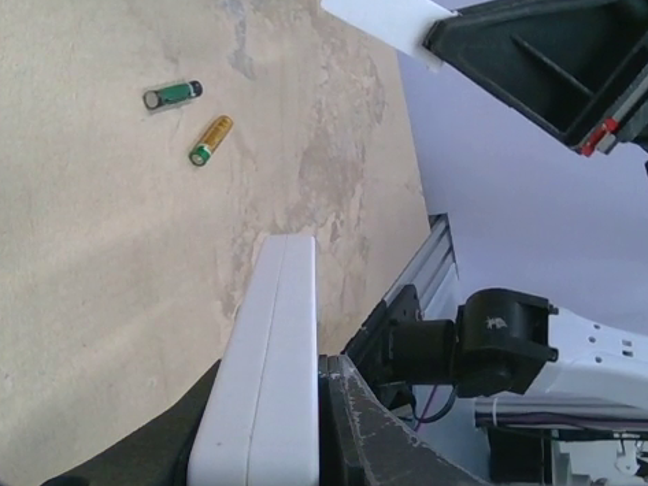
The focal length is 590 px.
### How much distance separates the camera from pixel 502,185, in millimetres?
770 millimetres.

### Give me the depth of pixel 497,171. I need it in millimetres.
766 millimetres.

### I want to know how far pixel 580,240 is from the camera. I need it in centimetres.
75.5 centimetres.

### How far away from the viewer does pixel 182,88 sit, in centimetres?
34.0 centimetres.

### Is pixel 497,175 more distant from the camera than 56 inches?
Nope.

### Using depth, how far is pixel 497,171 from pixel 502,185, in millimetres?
19 millimetres.

